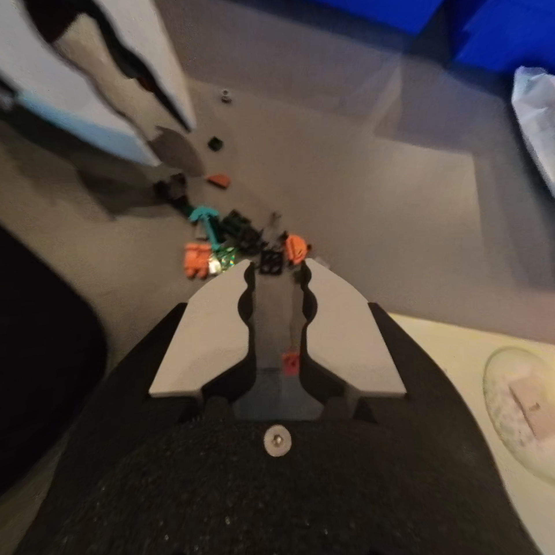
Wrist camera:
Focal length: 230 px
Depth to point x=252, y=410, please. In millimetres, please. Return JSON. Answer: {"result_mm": 148}
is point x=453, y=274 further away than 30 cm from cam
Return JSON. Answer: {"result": false}
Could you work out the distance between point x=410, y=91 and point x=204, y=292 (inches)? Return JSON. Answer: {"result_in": 11}
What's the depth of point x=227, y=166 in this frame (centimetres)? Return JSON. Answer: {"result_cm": 18}
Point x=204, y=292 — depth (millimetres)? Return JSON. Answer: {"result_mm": 100}
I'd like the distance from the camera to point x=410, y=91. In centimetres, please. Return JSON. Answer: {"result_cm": 23}
